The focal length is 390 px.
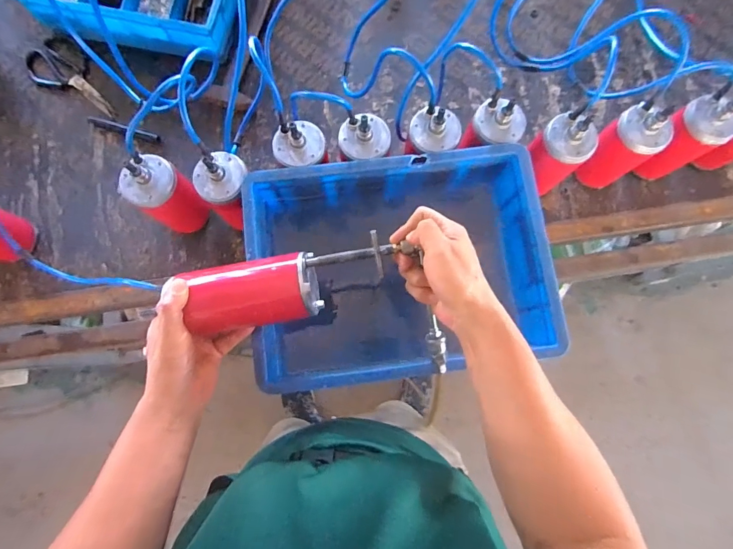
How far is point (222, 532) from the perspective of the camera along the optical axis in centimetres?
31.1

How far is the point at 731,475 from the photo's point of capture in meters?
1.41

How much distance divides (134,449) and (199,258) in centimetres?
34.4

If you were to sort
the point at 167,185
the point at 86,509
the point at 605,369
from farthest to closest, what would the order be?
the point at 605,369 > the point at 167,185 > the point at 86,509

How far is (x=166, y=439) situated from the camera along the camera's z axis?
0.40 metres

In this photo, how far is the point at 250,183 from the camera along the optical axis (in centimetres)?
52.8

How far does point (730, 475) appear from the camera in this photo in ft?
4.62

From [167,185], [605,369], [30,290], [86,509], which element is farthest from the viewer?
[605,369]

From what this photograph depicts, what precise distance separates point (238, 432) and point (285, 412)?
0.15 meters

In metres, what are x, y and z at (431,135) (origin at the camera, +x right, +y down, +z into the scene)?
(0.091, -0.194, 0.542)

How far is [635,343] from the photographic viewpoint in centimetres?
142.6

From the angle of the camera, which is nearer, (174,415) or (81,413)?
(174,415)

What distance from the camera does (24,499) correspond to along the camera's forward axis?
53.46 inches

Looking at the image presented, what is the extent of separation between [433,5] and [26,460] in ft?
6.23

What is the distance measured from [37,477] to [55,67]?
1.43 meters

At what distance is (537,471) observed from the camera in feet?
1.14

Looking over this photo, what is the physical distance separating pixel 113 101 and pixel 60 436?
1267 millimetres

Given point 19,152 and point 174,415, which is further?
point 19,152

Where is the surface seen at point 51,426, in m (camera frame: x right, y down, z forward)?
(-1.122, 0.540, 1.378)

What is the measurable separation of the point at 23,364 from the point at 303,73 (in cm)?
84.3

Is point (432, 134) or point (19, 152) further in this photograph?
point (19, 152)

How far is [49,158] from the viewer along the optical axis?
0.68 m

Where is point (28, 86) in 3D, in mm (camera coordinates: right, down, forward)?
(-597, -333, 684)
